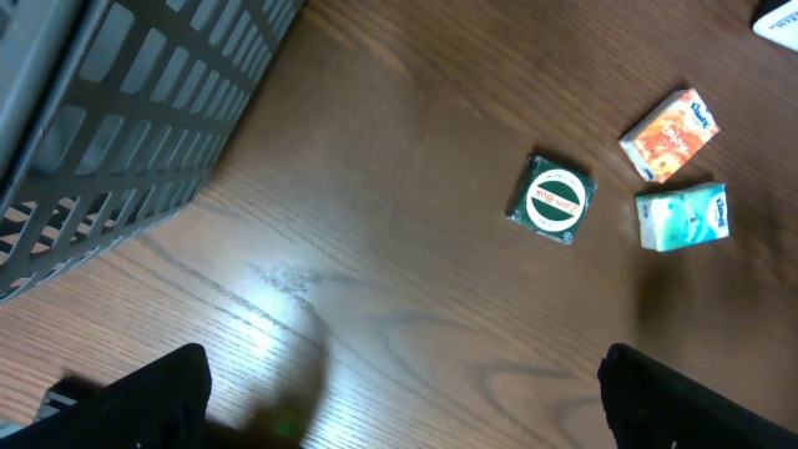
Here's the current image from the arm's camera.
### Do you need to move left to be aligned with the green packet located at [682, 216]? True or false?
false

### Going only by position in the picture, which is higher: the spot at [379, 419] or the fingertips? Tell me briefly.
The fingertips are higher in the picture.

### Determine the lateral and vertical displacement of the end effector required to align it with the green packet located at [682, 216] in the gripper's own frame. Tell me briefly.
It's 25.7 cm to the right and 8.2 cm down.

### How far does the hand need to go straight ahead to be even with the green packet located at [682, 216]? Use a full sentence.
Moving straight along its axis, the tool tip reaches the level of the green packet located at [682, 216] after 26.3 cm.

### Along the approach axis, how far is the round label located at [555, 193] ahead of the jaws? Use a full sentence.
The fingertips would draw level with the round label located at [555, 193] after a forward move of 26.7 cm.

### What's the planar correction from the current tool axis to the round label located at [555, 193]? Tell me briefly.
Shift 13.7 cm to the right and 6.2 cm down.

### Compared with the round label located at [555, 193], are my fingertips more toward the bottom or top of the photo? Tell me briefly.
The fingertips are closer to the bottom edge than the round label located at [555, 193].

